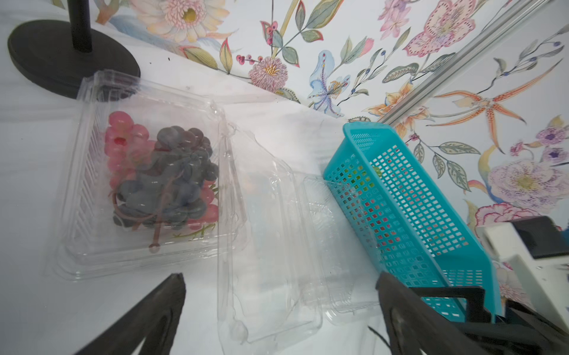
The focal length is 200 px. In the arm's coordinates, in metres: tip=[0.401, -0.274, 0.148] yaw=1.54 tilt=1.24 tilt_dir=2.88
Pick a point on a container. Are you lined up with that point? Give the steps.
Container: at (99, 248)
Spot straight below the gripper: (200, 317)
Error right in the image ≈ -0.095 m
Error up in the image ≈ 0.041 m
Image right, in the arm's axes = (cos(yaw), sin(yaw)) = (cos(1.54), sin(1.54)) = (0.031, 1.000)
Image up, in the arm's axes = (-sin(yaw), cos(yaw)) = (-1.000, 0.031)
Move = error right × image right + error up × image up = -0.095 × (0.031, 1.000) + 0.041 × (-1.000, 0.031) = (-0.044, -0.094) m
Target = tip + move = (0.401, -0.274) + (-0.044, -0.094) = (0.357, -0.368) m
Length of the move = √((-0.044)² + (-0.094)²) = 0.104 m
Lined up (within 0.02 m)? 0.104 ≥ 0.02, so no
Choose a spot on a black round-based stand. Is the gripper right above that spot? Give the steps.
Black round-based stand: at (58, 51)
Spot straight below the gripper: (200, 317)
Error right in the image ≈ -0.215 m
Error up in the image ≈ 0.212 m
Image right, in the arm's axes = (cos(yaw), sin(yaw)) = (cos(1.54), sin(1.54)) = (0.031, 1.000)
Image up, in the arm's axes = (-sin(yaw), cos(yaw)) = (-1.000, 0.031)
Move = error right × image right + error up × image up = -0.215 × (0.031, 1.000) + 0.212 × (-1.000, 0.031) = (-0.219, -0.208) m
Target = tip + move = (0.401, -0.274) + (-0.219, -0.208) = (0.182, -0.482) m
Length of the move = √((-0.219)² + (-0.208)²) = 0.302 m
Lined up (within 0.02 m)? 0.302 ≥ 0.02, so no
